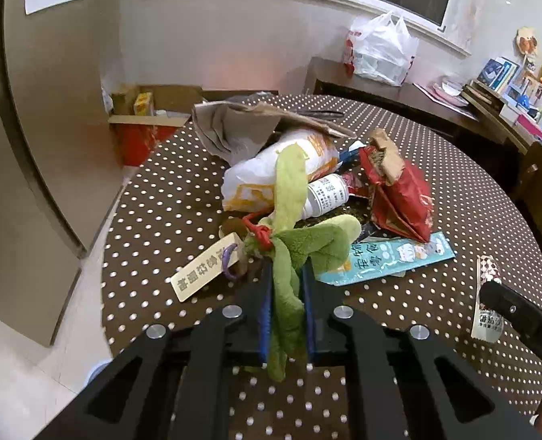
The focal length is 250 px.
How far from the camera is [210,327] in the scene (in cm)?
7.1

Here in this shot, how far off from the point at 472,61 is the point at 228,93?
1.261 meters

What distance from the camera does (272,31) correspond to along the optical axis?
857 mm

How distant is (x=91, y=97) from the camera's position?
678mm

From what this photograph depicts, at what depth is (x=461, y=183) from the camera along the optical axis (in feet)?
0.948

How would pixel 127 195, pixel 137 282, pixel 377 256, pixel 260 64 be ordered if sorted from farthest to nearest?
pixel 260 64 → pixel 127 195 → pixel 377 256 → pixel 137 282

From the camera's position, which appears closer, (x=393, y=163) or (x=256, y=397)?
(x=256, y=397)

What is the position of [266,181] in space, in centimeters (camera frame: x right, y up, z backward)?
(-0.3, 2.5, -15.8)

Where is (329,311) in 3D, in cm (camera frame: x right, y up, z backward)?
(2.0, -3.2, -8.0)

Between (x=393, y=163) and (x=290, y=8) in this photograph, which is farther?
(x=290, y=8)

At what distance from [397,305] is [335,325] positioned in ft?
0.394

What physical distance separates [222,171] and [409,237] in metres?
0.176

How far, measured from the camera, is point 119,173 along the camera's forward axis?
3.450ft

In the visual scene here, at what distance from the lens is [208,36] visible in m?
0.881

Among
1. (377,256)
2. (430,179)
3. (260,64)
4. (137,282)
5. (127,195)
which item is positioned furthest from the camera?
(260,64)

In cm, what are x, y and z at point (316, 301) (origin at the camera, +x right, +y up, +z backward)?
(1.6, -3.0, -8.6)

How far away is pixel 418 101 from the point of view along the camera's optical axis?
0.735m

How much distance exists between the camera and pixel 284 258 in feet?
0.359

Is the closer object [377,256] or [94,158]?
[377,256]

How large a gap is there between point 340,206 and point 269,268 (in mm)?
106

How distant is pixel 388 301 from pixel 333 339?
0.119 meters

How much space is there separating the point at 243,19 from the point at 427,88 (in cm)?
93.0

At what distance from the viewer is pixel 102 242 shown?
904 millimetres
